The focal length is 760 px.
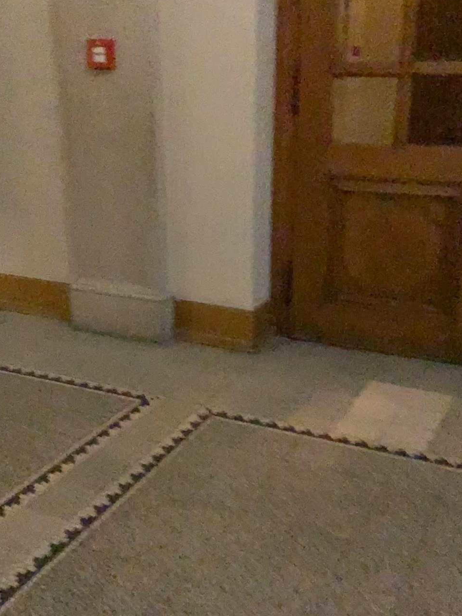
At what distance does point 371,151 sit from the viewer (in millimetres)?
3781

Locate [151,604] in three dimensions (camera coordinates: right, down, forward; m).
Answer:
(-0.23, 0.85, 2.16)

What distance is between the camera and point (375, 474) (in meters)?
2.84

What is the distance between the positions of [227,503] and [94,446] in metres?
0.68

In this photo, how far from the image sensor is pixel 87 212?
4150 mm

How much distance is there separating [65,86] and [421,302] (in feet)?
7.03

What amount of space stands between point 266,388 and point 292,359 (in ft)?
1.23

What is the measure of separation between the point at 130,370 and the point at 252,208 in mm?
1029

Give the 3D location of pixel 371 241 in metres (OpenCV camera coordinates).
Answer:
(0.72, -0.34, 3.92)

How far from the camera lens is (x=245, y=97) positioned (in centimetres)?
374

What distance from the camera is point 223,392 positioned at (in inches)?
139

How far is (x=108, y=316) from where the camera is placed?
13.8 feet

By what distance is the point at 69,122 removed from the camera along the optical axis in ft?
13.3

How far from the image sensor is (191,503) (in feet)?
8.70

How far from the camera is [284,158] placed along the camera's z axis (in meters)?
3.95

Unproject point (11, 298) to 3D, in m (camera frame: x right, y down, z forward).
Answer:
(-1.36, -0.06, 4.71)

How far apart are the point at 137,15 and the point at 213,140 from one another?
689 millimetres

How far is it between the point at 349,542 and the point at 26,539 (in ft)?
3.43
